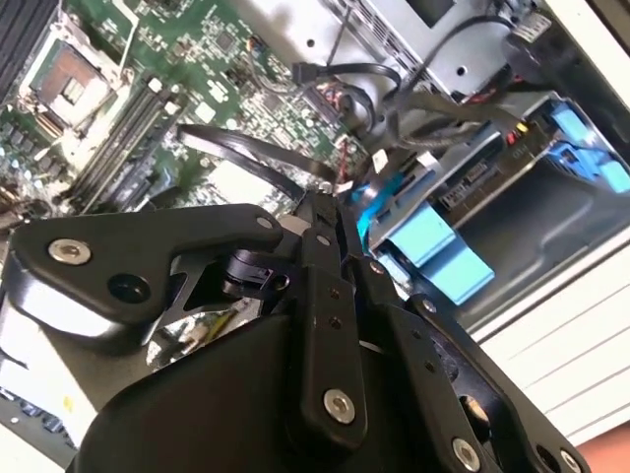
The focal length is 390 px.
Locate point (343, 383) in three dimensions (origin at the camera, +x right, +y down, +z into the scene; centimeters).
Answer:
(0.5, 2.6, 6.8)

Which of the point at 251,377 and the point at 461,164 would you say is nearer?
the point at 251,377

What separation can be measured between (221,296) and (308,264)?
0.079 ft

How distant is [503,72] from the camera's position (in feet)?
0.711

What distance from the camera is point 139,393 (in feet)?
0.192

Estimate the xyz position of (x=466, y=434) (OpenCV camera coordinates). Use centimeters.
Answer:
(2.7, 3.6, 6.9)

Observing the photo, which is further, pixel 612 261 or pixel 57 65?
pixel 612 261

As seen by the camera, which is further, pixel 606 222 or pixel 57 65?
pixel 57 65

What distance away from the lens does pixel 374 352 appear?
3.56 inches

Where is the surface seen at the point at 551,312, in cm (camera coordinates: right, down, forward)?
(22.6, 7.3, 36.7)

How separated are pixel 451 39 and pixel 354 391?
0.694 feet

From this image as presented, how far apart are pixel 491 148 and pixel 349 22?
0.173 m

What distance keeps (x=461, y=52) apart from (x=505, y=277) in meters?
0.128

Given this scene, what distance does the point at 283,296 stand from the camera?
0.100 metres

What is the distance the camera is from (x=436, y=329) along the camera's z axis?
10.7cm

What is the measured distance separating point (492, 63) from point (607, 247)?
11.5 cm

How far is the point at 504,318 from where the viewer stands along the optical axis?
0.194 m

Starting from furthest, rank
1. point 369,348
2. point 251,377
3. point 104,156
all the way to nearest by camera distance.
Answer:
point 104,156
point 369,348
point 251,377

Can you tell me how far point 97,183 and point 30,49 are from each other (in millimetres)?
119

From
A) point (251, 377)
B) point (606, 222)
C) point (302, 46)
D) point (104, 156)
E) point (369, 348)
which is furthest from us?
point (104, 156)

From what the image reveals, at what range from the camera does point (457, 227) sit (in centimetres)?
20.1

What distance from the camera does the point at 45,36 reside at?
1.037ft

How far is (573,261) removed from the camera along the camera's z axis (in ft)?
0.602
